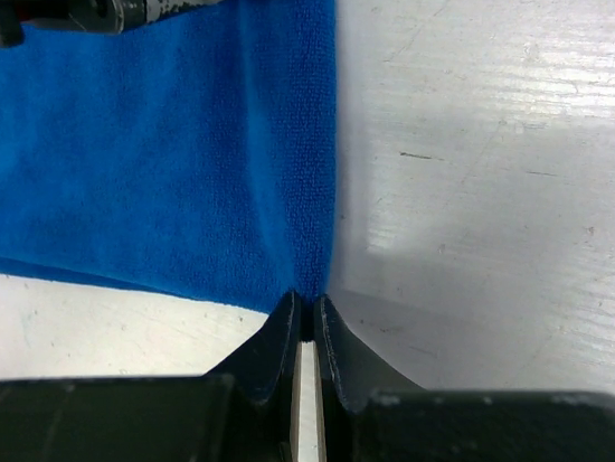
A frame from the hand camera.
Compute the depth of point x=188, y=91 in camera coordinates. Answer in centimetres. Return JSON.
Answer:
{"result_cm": 16.3}
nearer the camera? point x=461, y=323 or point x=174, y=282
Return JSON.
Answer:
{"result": "point x=461, y=323"}
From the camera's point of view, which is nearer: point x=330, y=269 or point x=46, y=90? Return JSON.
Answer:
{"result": "point x=330, y=269"}
